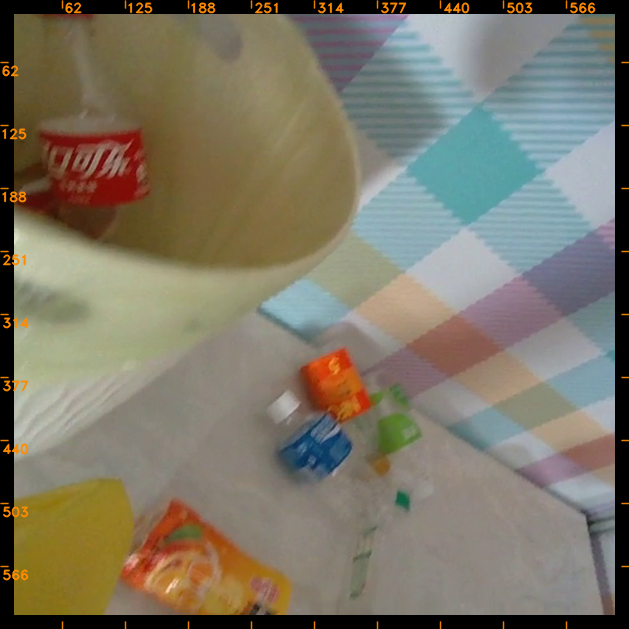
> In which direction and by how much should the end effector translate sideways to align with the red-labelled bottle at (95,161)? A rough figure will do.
left by 18 centimeters
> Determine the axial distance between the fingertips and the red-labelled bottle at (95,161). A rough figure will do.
25 centimeters
